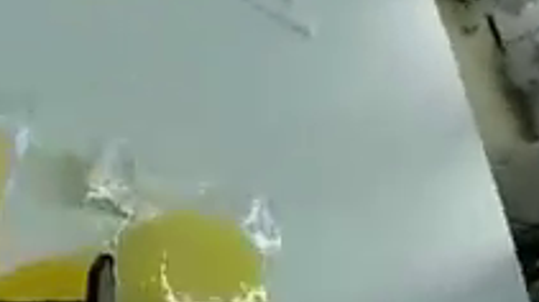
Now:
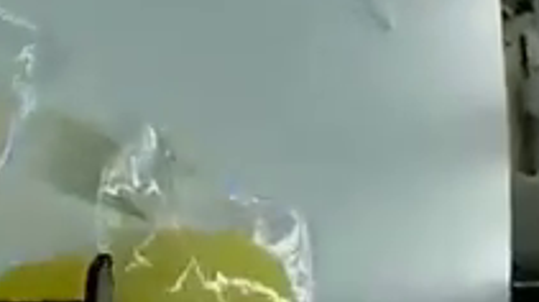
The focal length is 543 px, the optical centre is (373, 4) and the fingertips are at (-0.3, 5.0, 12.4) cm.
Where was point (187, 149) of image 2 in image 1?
[148, 155]
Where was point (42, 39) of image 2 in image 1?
[23, 94]
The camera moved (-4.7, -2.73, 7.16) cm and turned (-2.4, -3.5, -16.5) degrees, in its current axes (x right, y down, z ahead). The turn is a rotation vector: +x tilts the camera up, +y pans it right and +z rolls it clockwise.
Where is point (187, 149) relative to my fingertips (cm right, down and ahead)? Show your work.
Match in image 1: (148, 155)
Lens distortion: noticeable, but triangulation still works here
Without the rotation = (148, 155) rotated by (2.4, 3.5, 16.5) degrees = (158, 65)
Parallax in y = 65 - 149 = -84 px
Pixels from centre = 65 - 4 = 61 px
Depth = (focal length · move down - pixels from centre · move ahead) / parallax = (543 · (-2.73) - 61 · 7.16) / (-84) = (-1482.39 - 436.76) / (-84) = -1919.15 / (-84) = 22.8 cm
Right of the camera ≈ -8.4 cm
Down from the camera ≈ 6.5 cm
From the fingertips = (right, down, depth) - fingertips = (-8.4, 6.5, 22.8) - (-0.3, 5.0, 12.4) = (-8.1, 1.5, 10.4) cm
Between the fingers? no
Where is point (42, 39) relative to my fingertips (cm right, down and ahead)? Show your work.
Match in image 1: (23, 94)
Lens distortion: too large to triangulate
Depth by eye ≈ 17.6 cm
Right of the camera ≈ -12.4 cm
Down from the camera ≈ 1.3 cm
From the fingertips = (right, down, depth) - fingertips = (-12.4, 1.3, 17.6) - (-0.3, 5.0, 12.4) = (-12.1, -3.7, 5.2) cm
Between the fingers? no
